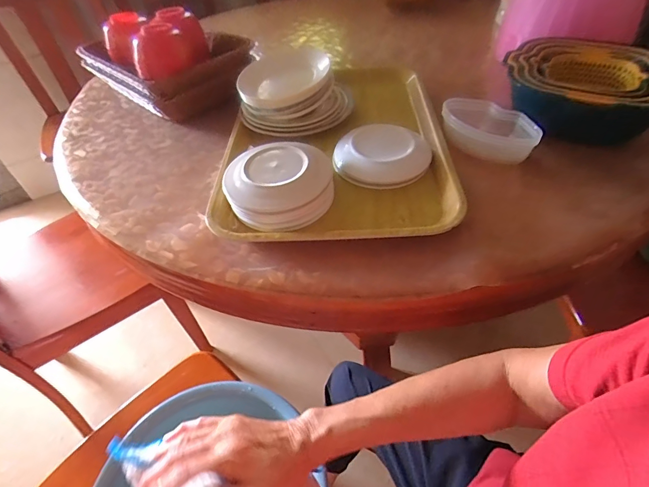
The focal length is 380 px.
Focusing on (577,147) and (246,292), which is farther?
(577,147)

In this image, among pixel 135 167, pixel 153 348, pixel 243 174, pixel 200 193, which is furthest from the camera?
pixel 153 348

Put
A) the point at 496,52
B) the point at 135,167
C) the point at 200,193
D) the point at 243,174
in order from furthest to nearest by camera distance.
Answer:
the point at 496,52, the point at 135,167, the point at 200,193, the point at 243,174

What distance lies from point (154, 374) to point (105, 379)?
0.187 meters

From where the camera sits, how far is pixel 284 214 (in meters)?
0.487

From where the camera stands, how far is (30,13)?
4.786 feet

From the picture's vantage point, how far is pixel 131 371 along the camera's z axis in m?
1.223

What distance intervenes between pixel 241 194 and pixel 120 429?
0.505 metres

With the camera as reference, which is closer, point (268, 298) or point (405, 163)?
point (268, 298)

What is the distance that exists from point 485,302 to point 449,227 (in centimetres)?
9.9

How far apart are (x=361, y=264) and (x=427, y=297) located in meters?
0.085

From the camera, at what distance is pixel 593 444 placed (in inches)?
10.53

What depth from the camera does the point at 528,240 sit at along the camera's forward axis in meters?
0.513

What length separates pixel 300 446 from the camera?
0.329 m

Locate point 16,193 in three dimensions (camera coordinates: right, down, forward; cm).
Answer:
(-153.2, -25.0, 188.7)

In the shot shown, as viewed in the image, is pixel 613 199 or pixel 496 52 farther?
pixel 496 52

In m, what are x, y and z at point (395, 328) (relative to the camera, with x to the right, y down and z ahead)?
(0.090, 0.107, 0.477)

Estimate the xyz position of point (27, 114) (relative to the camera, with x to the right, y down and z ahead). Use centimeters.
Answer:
(-132.8, -58.0, 169.7)

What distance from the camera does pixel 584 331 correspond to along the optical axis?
86.1 centimetres

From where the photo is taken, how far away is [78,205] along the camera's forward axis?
62.6cm

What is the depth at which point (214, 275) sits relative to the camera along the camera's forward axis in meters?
0.476

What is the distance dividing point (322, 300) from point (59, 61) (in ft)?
5.925

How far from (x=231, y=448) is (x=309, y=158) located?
35.6 cm
